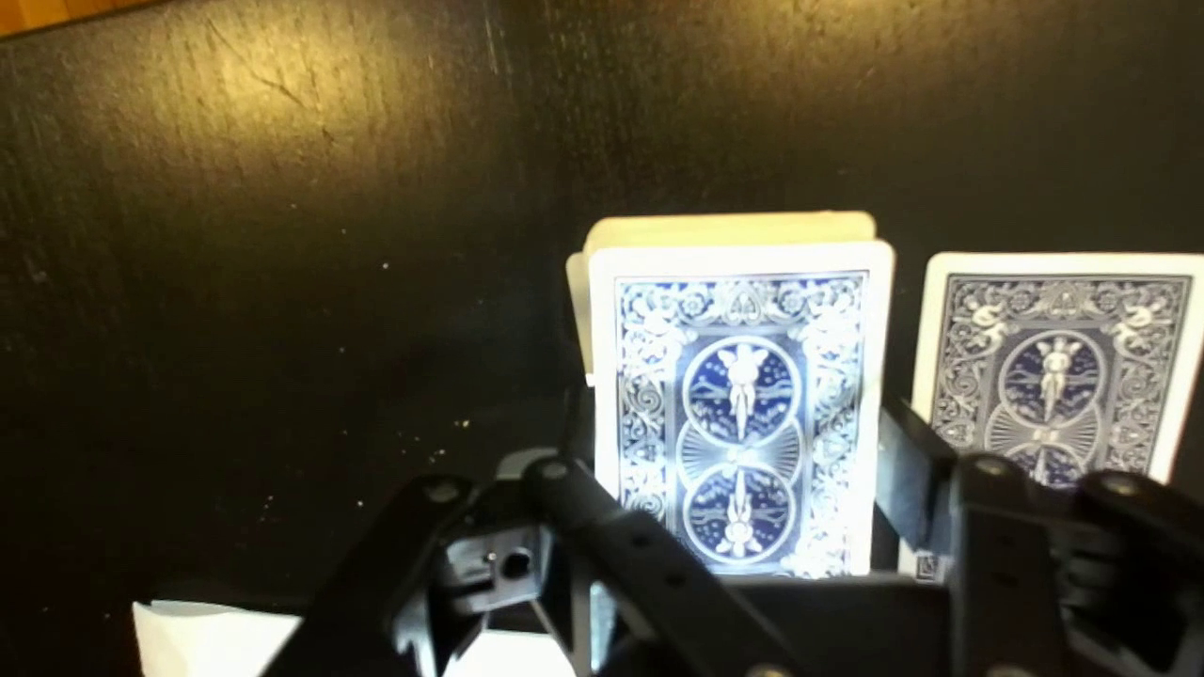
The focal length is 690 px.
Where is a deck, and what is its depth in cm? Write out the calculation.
Pixel: (744, 319)
Edges: (594, 395), (879, 395)
Apparent size = 879 − 594 = 285 px
Real size ≈ 6.2 cm
Distance = focal length × real size / apparent size = 690 × 6.2 / 285 = 15.0 cm
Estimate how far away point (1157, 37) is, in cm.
14.9
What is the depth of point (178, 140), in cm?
16.9
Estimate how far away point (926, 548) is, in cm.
13.3
